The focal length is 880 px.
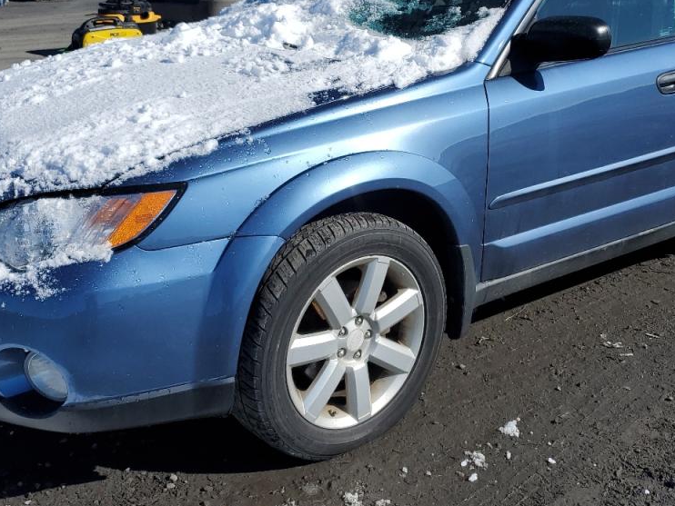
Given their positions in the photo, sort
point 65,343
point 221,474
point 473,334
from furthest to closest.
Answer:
point 473,334 → point 221,474 → point 65,343

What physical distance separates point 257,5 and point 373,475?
7.56 ft

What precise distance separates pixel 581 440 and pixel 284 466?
39.6 inches

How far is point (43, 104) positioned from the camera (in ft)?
9.93

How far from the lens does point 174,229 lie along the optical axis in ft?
8.07

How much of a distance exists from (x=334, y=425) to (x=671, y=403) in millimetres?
1280

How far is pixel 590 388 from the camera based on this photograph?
335 centimetres

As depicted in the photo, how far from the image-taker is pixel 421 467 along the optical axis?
290 centimetres

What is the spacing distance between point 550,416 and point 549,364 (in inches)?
16.1

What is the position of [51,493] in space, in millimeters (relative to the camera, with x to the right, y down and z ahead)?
(-883, 742, 2851)

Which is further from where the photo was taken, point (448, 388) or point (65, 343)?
point (448, 388)

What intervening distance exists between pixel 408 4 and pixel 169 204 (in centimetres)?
153

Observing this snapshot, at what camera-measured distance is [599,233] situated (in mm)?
3525

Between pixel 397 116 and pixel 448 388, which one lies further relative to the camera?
pixel 448 388

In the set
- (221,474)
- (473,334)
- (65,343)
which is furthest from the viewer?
(473,334)

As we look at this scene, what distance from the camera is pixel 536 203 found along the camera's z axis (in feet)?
10.6

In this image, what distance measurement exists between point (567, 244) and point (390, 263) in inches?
36.4

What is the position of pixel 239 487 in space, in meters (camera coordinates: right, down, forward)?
(-0.30, 0.73, 2.84)

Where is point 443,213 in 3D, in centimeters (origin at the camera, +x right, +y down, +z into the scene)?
(36, -14, 296)

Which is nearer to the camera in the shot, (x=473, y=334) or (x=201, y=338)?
(x=201, y=338)

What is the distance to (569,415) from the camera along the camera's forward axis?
3170 millimetres

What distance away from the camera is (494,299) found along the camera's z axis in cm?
336

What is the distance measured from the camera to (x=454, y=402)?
10.8 ft
